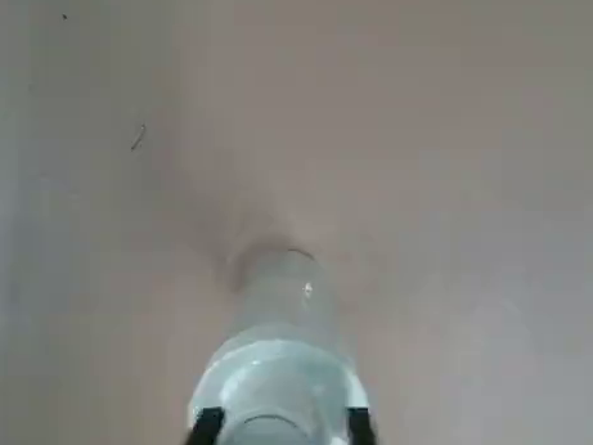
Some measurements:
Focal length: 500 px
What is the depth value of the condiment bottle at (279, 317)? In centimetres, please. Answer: 20.2 cm.
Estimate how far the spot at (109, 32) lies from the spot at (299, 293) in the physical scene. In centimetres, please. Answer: 23.4 cm.
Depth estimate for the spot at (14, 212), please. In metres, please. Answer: 0.375 m.
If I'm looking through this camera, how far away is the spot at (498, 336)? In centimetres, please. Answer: 37.4 cm.
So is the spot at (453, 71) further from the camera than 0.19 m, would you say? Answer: Yes.
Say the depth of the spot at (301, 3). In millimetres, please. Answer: 358 mm.
